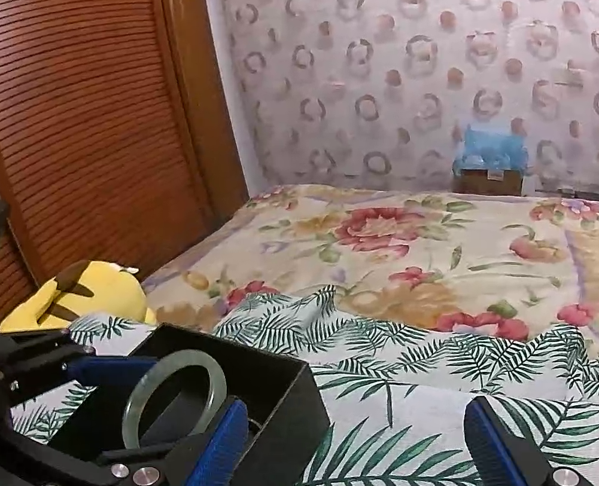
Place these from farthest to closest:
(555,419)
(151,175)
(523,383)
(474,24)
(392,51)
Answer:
(392,51), (474,24), (151,175), (523,383), (555,419)

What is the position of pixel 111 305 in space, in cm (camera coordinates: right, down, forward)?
(-39.3, 11.1, 68.5)

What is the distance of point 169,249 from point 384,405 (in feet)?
3.844

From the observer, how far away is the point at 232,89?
7.213 feet

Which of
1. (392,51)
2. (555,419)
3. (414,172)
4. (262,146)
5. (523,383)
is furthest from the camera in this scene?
(262,146)

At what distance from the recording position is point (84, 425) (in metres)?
0.188

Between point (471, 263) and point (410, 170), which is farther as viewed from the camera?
point (410, 170)

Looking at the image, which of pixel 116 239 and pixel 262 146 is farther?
pixel 262 146

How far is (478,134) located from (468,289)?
4.325 feet

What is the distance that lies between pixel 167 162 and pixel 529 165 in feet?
5.547

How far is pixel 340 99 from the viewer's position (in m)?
1.972

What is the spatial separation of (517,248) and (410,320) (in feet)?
1.345

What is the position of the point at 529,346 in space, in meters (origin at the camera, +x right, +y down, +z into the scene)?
(0.335, 0.143, 0.449)

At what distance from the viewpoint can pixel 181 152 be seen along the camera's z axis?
4.221 ft

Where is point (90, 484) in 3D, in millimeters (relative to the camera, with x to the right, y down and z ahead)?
(-79, 78, 93)

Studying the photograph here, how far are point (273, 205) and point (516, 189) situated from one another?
3.671 feet

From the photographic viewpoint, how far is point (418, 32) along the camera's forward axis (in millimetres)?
1619

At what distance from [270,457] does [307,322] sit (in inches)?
20.79

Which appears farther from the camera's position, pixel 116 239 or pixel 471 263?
pixel 116 239

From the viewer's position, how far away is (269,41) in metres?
1.971

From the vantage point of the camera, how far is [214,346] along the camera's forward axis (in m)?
0.218

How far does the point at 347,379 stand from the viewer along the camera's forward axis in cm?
22.9

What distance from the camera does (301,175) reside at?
2304 millimetres
